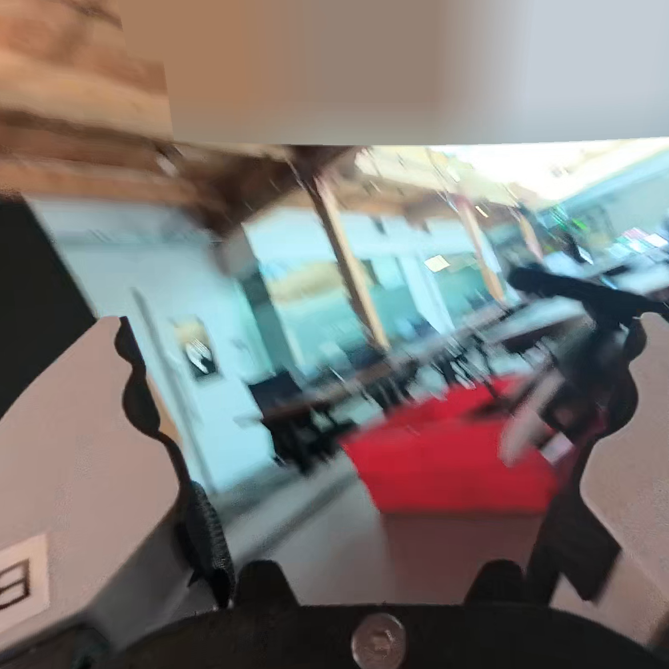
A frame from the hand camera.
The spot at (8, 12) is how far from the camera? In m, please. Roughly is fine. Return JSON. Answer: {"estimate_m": 2.9}
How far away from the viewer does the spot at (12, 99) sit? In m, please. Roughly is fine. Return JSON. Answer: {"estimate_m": 3.1}
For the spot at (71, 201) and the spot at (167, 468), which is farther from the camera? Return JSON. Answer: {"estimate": "spot at (71, 201)"}
